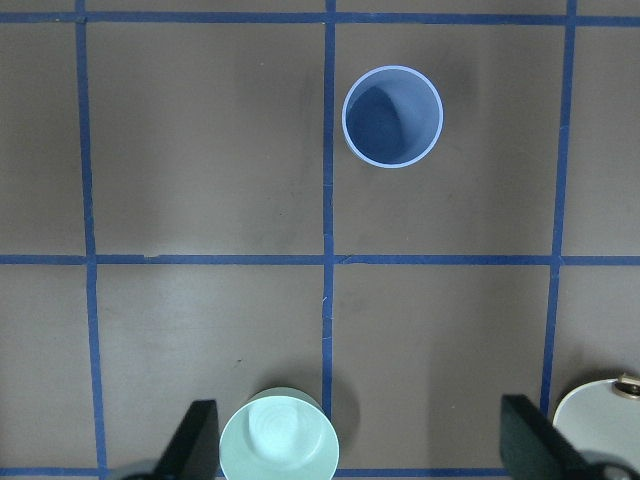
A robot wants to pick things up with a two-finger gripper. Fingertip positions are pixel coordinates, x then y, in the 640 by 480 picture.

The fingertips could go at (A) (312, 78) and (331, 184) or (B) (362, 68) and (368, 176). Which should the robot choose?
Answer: B

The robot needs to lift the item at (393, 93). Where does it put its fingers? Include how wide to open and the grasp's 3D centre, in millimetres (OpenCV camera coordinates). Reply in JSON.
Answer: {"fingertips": [[356, 76], [417, 165]], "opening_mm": 90, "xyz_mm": [55, -101, 391]}

